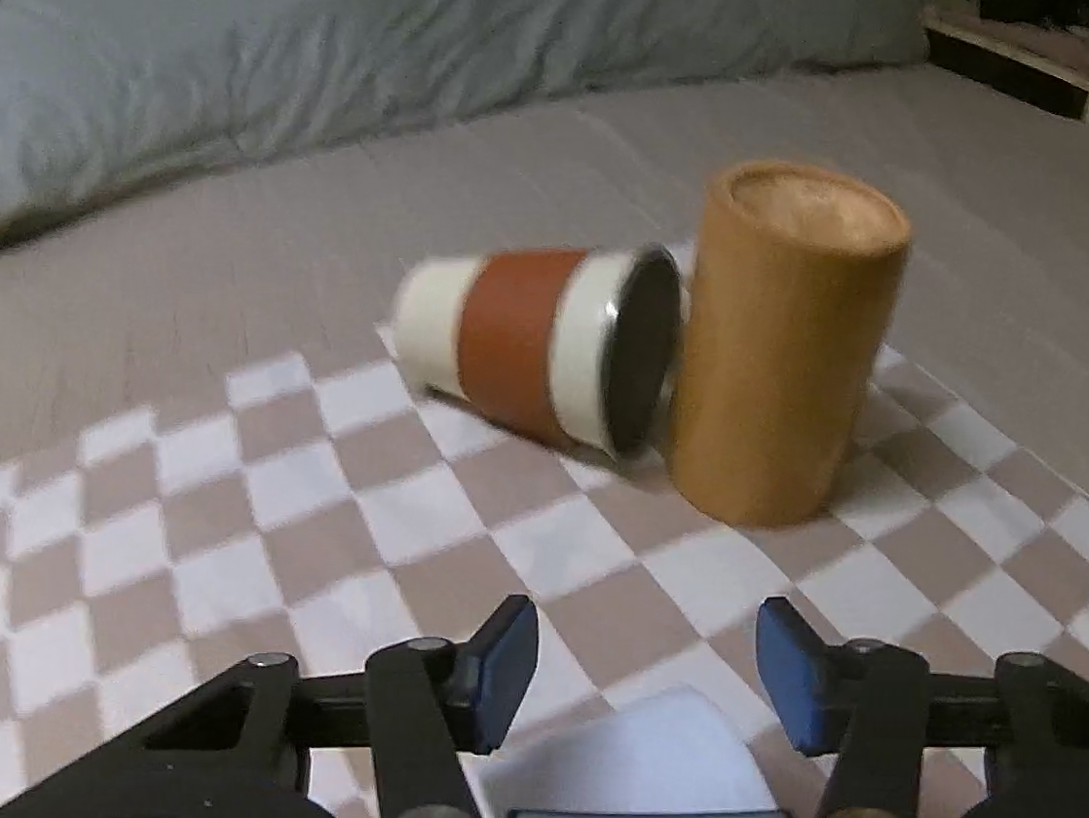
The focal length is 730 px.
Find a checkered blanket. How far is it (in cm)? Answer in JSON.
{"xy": [321, 513], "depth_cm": 25.6}
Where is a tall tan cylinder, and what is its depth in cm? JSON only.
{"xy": [804, 253], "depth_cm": 19.8}
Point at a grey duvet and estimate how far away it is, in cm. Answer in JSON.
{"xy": [251, 24], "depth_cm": 65.5}
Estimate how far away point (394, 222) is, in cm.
60.7
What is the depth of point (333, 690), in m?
0.09
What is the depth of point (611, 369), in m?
0.25
